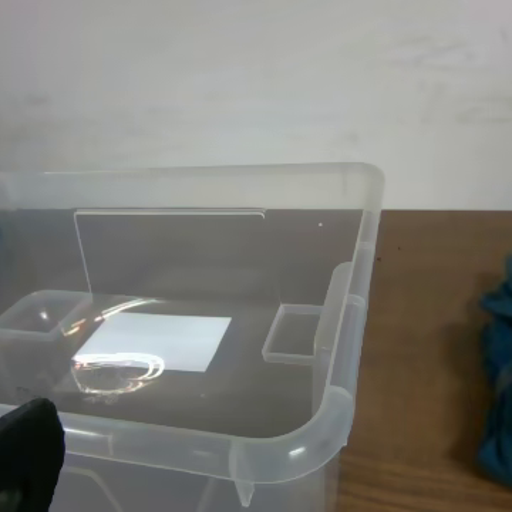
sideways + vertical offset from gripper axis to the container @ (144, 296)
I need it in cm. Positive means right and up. (-14.1, -16.4)
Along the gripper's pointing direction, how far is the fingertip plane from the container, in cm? 33.8
